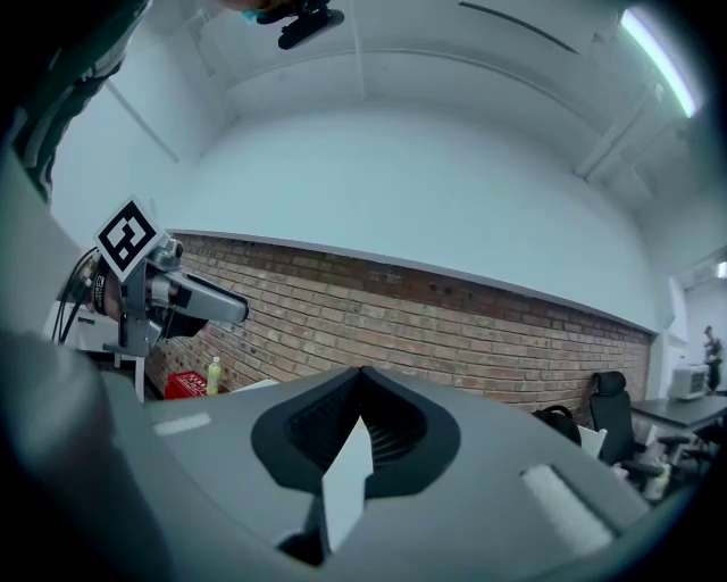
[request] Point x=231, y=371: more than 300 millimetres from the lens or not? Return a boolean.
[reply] True
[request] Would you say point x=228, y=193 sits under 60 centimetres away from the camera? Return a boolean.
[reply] False
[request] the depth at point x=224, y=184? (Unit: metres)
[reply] 0.962 metres
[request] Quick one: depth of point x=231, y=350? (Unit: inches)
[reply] 30.9 inches
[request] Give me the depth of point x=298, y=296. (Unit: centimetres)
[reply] 83.7 centimetres
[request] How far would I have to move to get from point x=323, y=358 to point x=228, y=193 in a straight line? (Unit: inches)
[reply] 48.8 inches
